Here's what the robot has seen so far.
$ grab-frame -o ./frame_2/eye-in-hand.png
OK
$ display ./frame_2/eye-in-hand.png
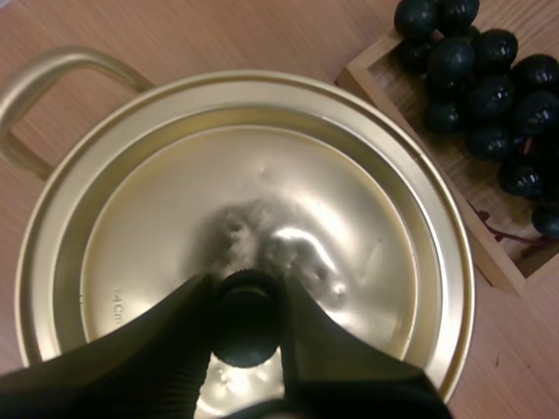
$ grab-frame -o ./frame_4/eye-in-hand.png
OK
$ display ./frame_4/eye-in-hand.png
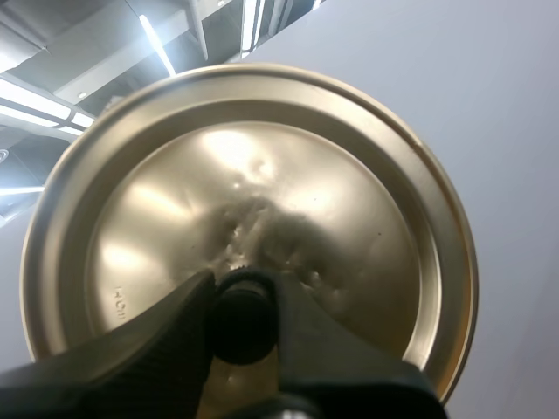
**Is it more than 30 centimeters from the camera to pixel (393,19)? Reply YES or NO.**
YES.

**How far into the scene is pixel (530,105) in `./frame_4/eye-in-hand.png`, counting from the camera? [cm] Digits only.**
42.8

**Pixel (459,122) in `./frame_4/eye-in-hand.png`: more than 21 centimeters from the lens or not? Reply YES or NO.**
YES.

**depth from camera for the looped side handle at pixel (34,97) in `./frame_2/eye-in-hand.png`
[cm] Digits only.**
10.7

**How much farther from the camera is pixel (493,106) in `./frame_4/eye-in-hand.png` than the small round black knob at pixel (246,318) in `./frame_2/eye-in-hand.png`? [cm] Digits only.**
31.3

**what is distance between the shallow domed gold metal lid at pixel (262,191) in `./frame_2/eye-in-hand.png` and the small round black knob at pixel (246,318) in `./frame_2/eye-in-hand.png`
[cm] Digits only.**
4.6

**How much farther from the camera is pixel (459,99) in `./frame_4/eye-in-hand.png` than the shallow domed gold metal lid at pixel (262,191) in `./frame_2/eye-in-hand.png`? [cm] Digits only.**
29.5

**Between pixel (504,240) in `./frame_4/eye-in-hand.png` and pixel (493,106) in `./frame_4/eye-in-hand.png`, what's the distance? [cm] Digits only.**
17.3

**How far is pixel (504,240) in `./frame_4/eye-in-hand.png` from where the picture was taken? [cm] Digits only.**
44.2

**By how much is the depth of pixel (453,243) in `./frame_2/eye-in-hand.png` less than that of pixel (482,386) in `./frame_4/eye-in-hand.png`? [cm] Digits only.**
33.0

